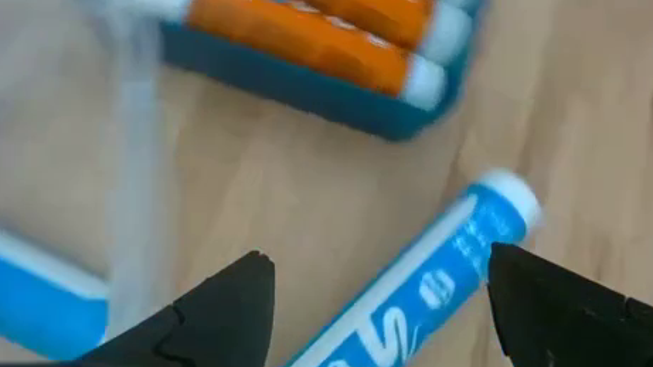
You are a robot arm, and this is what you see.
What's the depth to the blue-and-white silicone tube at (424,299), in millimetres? It's about 267 millimeters away.
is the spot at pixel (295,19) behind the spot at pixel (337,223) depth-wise no
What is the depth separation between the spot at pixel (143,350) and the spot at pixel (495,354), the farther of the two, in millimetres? Roughly 245 millimeters.
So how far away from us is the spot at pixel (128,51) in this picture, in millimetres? The depth is 342 millimeters.
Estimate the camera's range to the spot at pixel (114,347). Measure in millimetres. Close to 63 millimeters.
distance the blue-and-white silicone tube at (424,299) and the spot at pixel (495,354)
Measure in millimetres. Just about 83 millimeters.
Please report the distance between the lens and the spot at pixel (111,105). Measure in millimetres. 330 millimeters or so.
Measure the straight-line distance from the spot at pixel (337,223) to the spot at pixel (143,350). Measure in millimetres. Just about 266 millimeters.
